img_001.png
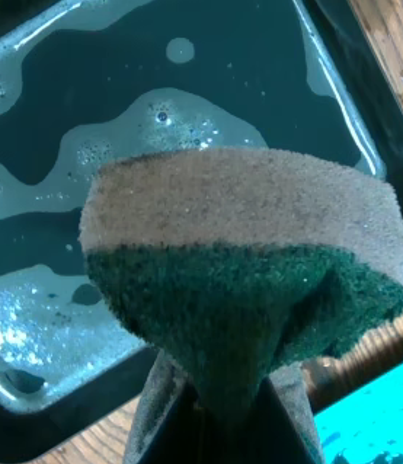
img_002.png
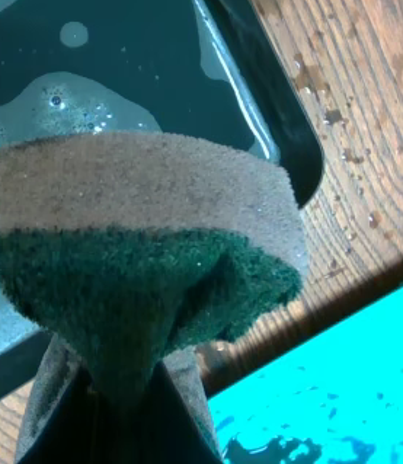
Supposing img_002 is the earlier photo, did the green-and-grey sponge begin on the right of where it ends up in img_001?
no
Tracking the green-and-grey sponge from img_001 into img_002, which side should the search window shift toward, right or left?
left
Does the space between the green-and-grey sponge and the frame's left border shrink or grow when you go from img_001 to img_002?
shrink
